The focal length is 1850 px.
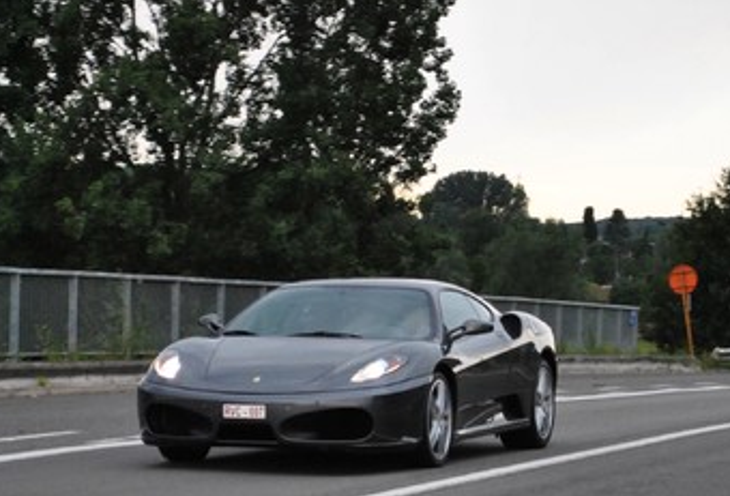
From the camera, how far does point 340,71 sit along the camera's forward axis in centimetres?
4984

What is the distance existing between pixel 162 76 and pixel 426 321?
33.9 m

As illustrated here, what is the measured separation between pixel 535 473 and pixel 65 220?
110 ft

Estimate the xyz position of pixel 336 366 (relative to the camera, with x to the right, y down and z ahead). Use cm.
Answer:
(-18, 74, 1160)

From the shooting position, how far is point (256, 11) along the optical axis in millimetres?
50719

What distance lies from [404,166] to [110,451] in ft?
129

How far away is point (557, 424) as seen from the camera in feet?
58.0

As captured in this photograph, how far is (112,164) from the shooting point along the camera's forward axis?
47488 millimetres

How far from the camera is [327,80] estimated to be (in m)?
49.1

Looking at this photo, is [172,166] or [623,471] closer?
[623,471]

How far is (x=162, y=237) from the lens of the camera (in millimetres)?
44845

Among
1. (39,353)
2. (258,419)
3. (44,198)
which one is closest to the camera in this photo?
(258,419)

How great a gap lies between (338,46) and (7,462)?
128ft

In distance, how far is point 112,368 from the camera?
2424cm

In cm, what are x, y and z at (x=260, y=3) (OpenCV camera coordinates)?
(-285, -670, 5047)

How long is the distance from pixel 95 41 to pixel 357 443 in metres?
38.9

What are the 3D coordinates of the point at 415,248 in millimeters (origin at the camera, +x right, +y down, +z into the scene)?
(1390, -1, 51087)

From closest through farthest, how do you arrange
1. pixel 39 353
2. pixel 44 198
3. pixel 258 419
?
1. pixel 258 419
2. pixel 39 353
3. pixel 44 198

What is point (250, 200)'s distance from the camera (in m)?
46.8

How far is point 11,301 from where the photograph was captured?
2348cm

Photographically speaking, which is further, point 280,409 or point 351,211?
point 351,211

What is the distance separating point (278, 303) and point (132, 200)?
32.4 metres

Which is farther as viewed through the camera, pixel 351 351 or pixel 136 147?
pixel 136 147
